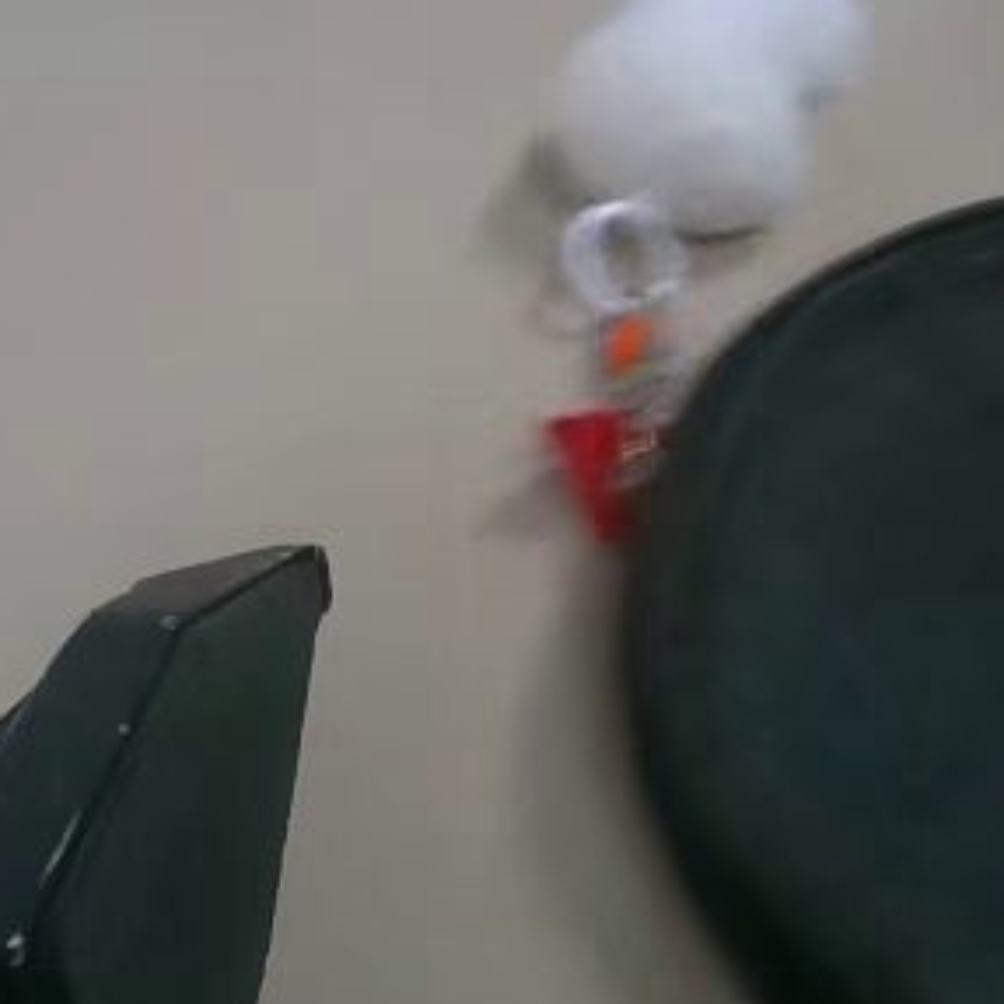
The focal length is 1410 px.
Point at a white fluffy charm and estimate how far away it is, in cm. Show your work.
Position in the image: (694, 92)
Edges: (600, 27), (810, 132)
Size in pixels = √((810 - 600)² + (132 - 27)²) = 235 px
Actual size ≈ 4.6 cm
Distance = focal length × actual size / size in pixels = 1410 × 4.6 / 235 = 27.6 cm
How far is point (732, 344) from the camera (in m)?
0.235
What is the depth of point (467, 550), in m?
0.221
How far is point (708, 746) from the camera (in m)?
0.182
